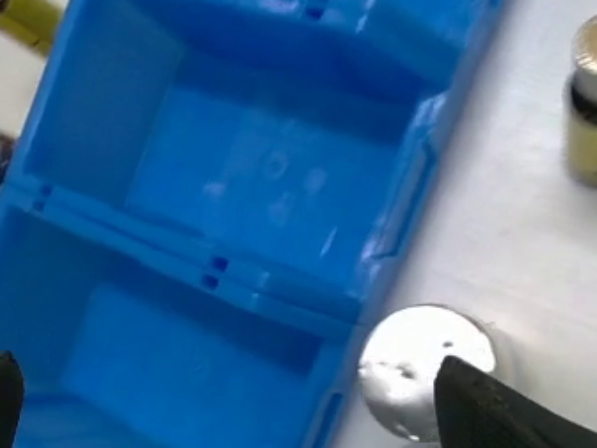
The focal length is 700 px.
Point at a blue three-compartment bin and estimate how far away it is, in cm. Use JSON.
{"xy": [278, 25], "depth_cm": 39.1}
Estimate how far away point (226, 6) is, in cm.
39.4
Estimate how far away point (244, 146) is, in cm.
50.0
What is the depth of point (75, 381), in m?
0.54
